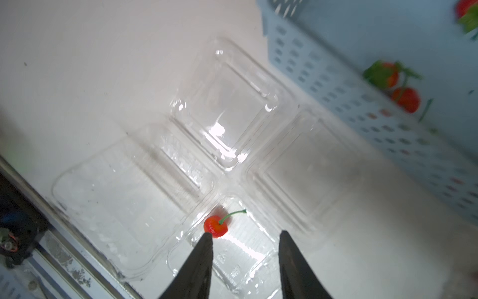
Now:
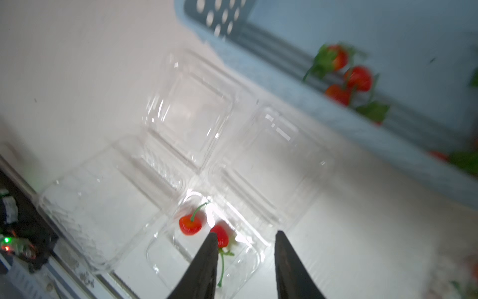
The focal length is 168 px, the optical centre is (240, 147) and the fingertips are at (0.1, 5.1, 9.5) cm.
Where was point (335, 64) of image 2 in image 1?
[388, 81]
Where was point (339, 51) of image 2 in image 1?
[394, 70]
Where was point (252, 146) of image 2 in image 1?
[288, 150]
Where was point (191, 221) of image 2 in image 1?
[219, 223]
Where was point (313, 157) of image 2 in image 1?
[348, 167]
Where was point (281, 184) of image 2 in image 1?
[315, 192]
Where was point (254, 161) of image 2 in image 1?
[289, 166]
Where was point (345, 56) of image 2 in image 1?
[397, 77]
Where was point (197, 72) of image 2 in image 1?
[236, 65]
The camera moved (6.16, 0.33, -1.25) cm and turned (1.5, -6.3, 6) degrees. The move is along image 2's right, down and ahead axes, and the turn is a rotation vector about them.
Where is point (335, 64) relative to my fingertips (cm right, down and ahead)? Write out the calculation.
Same point in image 1: (388, 81)
Lens distortion: small
With the camera's turn undone = (388, 81) rotated by (-1.5, 6.3, -6) degrees = (414, 62)
Disparity in x = 414 - 335 = 79 px
Pixels from centre = 414 - 240 = 174 px
Depth = (focal length × move right - pixels from centre × move ahead) / disparity = (168 × 6.16 - 174 × (-1.25)) / 79 = (1034.88 - (-217.5)) / 79 = 1252.38 / 79 = 15.9 cm
Right of the camera ≈ 9.0 cm
Down from the camera ≈ -7.3 cm
From the fingertips = (right, down, depth) - fingertips = (9.0, -7.3, 15.9) - (0.1, 5.1, 9.5) = (8.9, -12.4, 6.4) cm
Would the fingertips close on that exact spot? no
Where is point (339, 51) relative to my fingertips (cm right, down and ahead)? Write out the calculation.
Same point in image 1: (394, 70)
Lens distortion: small
With the camera's turn undone = (394, 70) rotated by (-1.5, 6.3, -6) degrees = (419, 49)
Disparity in x = 419 - 339 = 80 px
Pixels from centre = 419 - 240 = 179 px
Depth = (focal length × move right - pixels from centre × move ahead) / disparity = (168 × 6.16 - 179 × (-1.25)) / 80 = (1034.88 - (-223.75)) / 80 = 1258.63 / 80 = 15.7 cm
Right of the camera ≈ 9.3 cm
Down from the camera ≈ -8.4 cm
From the fingertips = (right, down, depth) - fingertips = (9.3, -8.4, 15.7) - (0.1, 5.1, 9.5) = (9.2, -13.5, 6.2) cm
Would the fingertips close on that exact spot? no
